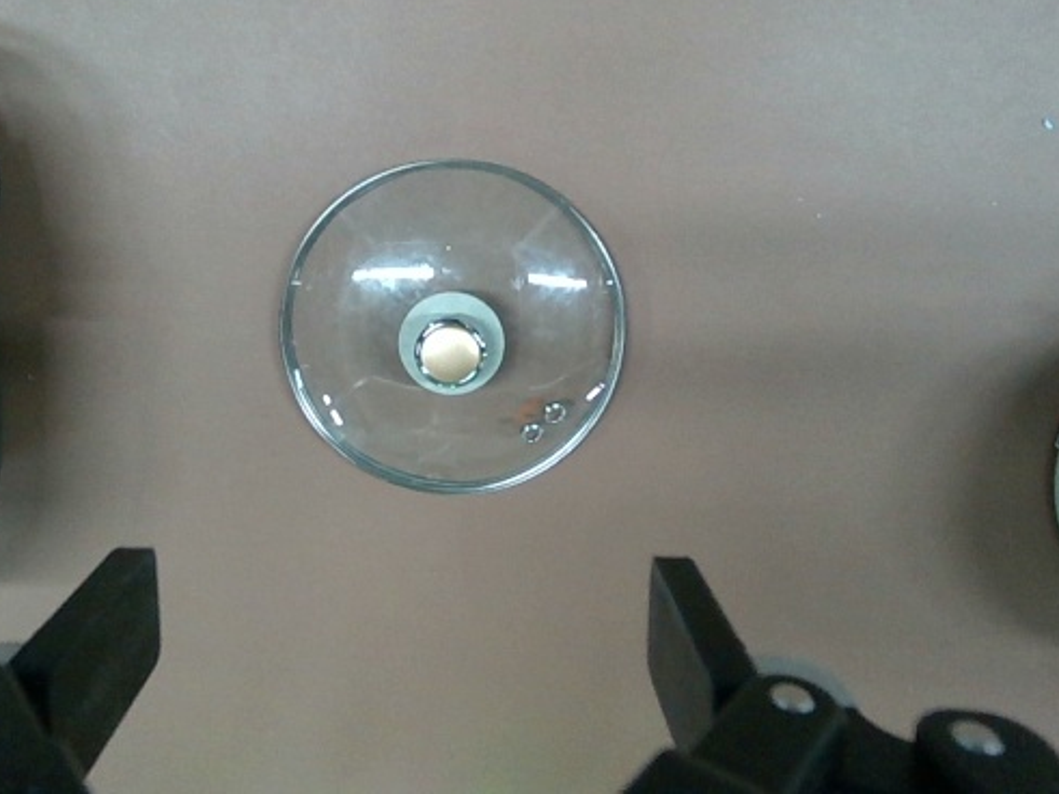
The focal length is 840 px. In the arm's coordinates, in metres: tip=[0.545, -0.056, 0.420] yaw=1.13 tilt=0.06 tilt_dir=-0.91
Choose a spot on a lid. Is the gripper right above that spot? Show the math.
Lid: pixel (454, 303)
Spot straight below the gripper: (459, 292)
Error right in the image ≈ -0.004 m
Error up in the image ≈ -0.006 m
Image right, in the arm's axes = (cos(yaw), sin(yaw)) = (cos(1.13), sin(1.13)) = (0.427, 0.904)
Image up, in the arm's axes = (-sin(yaw), cos(yaw)) = (-0.904, 0.427)
Move = error right · image right + error up · image up = -0.004 · (0.427, 0.904) + (-0.006) · (-0.904, 0.427) = (0.004, -0.006) m
Target = tip + move = (0.545, -0.056) + (0.004, -0.006) = (0.549, -0.062) m
Length of the move = √(0.004² + (-0.006)²) = 0.007 m
Lined up (within 0.02 m)? 0.007 < 0.02, so yes
